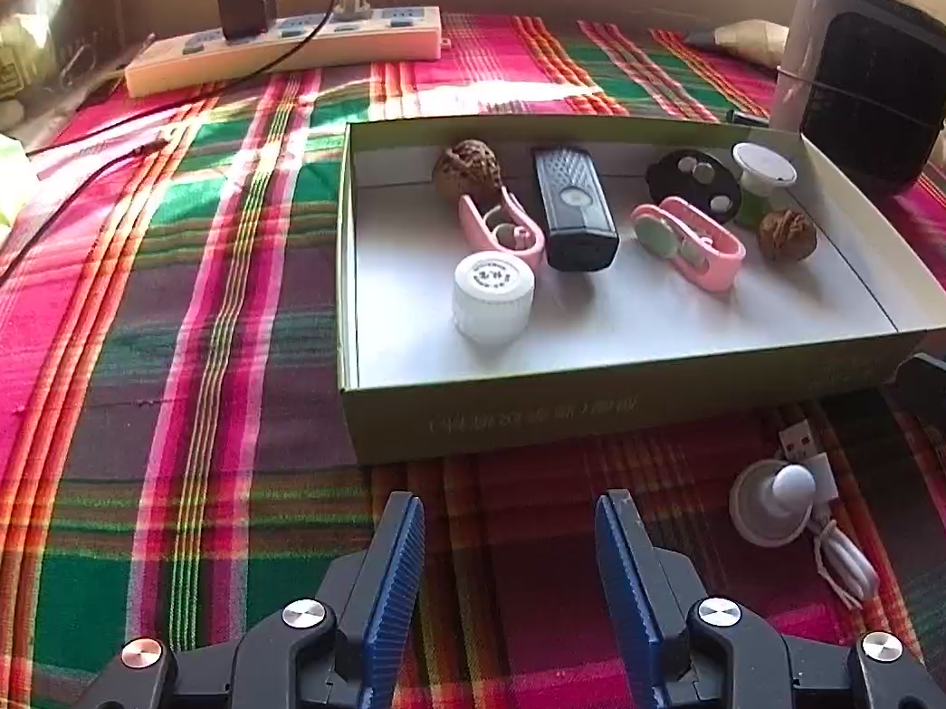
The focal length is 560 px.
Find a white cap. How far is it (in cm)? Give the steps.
Location: (489, 282)
Edge pixels: (493, 251), (493, 343)
Span in the image = 343 − 251 = 92 px
Actual span ≈ 3.2 cm
Depth = focal length × actual span / span in the image = 560 × 3.2 / 92 = 19.5 cm
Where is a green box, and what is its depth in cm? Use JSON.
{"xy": [408, 388], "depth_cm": 13.3}
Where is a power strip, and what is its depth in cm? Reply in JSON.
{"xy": [398, 33], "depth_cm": 34.8}
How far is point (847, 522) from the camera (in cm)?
15.6
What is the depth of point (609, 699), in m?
0.121
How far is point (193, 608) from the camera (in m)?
0.125
